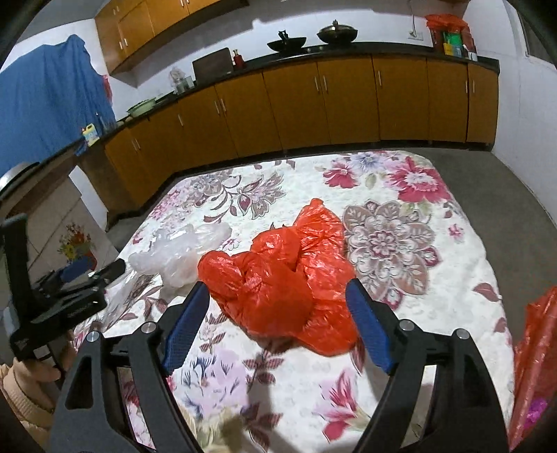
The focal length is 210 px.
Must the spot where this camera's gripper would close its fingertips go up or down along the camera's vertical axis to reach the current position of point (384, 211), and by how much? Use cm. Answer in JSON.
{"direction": "up", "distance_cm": 5.5}

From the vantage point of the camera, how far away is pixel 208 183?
41.6cm

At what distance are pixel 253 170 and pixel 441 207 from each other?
321 millimetres

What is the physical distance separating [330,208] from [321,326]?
0.164 metres

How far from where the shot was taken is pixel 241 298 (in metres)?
0.145

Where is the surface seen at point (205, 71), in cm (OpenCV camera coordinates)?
(-70.4, -150.2, 160.3)

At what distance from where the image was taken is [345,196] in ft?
0.919

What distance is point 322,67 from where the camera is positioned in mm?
1100

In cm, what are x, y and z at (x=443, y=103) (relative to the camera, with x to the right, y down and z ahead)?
(119.8, -88.7, 100.9)

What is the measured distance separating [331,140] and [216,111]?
0.895m

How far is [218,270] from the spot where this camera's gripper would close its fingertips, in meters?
0.056

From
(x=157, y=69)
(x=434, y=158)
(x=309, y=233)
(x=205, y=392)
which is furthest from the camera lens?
(x=157, y=69)

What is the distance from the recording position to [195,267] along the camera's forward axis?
22.0cm

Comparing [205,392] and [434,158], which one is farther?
[434,158]

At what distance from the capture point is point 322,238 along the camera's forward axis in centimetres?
20.4

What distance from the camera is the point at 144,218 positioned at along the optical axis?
153.3cm

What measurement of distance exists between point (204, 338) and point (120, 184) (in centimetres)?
172.5

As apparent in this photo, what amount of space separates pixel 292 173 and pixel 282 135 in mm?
1279

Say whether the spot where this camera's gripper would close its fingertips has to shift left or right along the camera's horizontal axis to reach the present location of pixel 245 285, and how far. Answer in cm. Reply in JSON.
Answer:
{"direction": "left", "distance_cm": 2.4}

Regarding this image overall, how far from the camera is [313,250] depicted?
20.0 cm

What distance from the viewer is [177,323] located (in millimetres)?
76

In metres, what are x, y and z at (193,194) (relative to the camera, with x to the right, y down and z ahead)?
(-0.167, -0.063, 0.399)

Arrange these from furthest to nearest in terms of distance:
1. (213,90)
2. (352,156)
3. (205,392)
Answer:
1. (213,90)
2. (352,156)
3. (205,392)

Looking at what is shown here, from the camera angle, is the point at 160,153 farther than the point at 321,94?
Yes

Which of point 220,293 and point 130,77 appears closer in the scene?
point 220,293

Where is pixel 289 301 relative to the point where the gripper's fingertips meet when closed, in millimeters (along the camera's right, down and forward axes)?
(7, 15, 12)

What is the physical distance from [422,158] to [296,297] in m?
0.345
